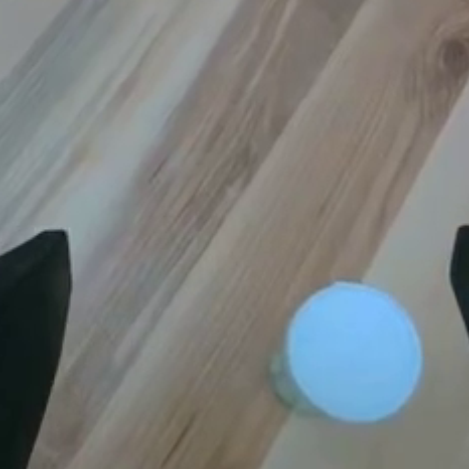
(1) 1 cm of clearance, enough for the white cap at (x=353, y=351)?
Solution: no
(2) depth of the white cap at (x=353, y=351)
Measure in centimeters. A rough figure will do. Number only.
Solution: 13
